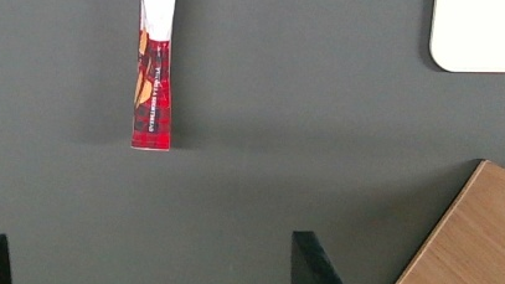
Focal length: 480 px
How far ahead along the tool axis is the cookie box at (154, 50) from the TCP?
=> For the fingertips to be even with the cookie box at (154, 50), the arm must advance 336mm.
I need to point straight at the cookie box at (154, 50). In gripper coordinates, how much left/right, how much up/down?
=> Aligning the claw with the cookie box at (154, 50) in the gripper's frame takes 14mm left and 31mm up.
